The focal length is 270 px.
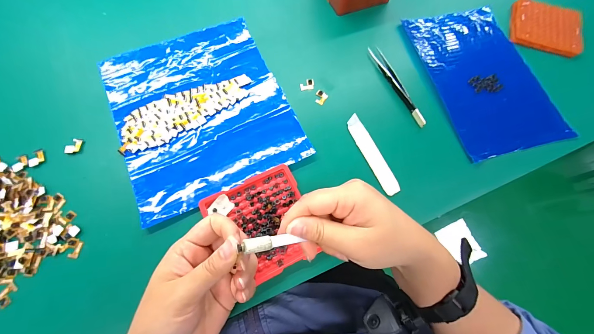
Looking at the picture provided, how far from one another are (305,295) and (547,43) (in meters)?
0.48

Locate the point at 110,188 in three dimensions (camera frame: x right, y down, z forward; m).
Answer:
(-0.196, 0.023, 0.279)

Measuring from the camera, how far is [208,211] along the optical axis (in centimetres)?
27.4

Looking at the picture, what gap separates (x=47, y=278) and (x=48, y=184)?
95 mm

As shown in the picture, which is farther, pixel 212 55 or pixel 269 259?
pixel 212 55

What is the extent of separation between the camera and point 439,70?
0.35m

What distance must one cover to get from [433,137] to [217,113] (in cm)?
26.3

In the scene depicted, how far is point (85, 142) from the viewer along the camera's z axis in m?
0.30

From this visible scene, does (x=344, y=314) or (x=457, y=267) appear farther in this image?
(x=344, y=314)

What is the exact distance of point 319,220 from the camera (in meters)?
0.20

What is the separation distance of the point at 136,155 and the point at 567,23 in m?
0.61

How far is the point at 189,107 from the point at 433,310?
32.4cm

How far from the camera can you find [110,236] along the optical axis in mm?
260

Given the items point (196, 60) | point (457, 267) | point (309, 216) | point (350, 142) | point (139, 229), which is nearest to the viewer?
point (309, 216)

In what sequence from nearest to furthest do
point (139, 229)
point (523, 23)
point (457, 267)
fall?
point (457, 267) → point (139, 229) → point (523, 23)

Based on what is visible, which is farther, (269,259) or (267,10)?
(267,10)

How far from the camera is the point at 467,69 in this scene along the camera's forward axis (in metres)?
0.36

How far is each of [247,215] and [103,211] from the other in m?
0.14

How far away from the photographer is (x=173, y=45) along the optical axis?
0.35 m

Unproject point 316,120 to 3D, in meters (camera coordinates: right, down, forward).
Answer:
(0.024, -0.056, 0.322)

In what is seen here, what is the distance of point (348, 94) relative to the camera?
0.34m

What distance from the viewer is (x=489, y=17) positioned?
39.3cm

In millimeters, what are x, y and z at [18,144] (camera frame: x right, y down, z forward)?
(-309, -25, 295)
